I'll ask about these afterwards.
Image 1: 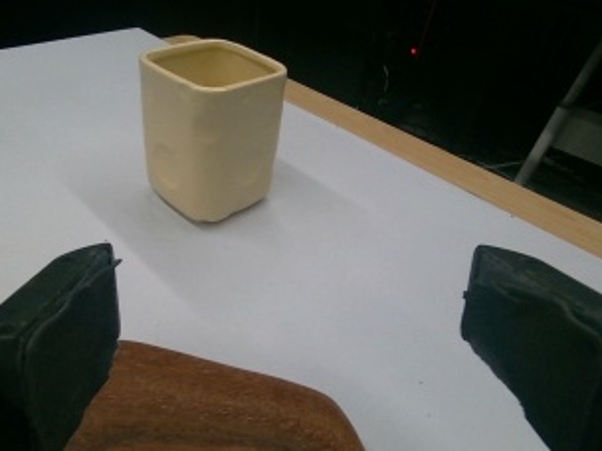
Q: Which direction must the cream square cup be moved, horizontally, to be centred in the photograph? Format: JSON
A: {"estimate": "right"}
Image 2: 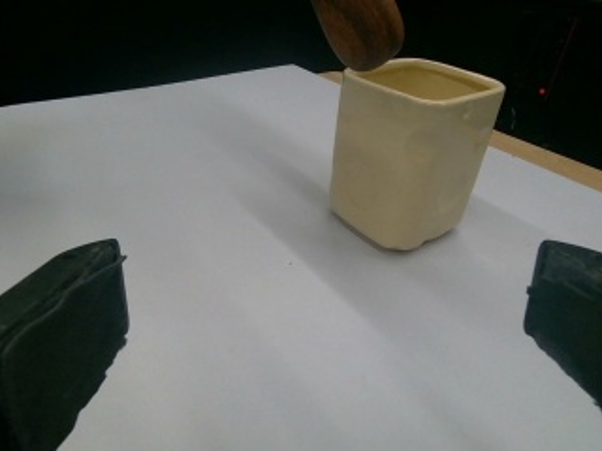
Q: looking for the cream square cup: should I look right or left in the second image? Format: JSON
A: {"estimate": "right"}
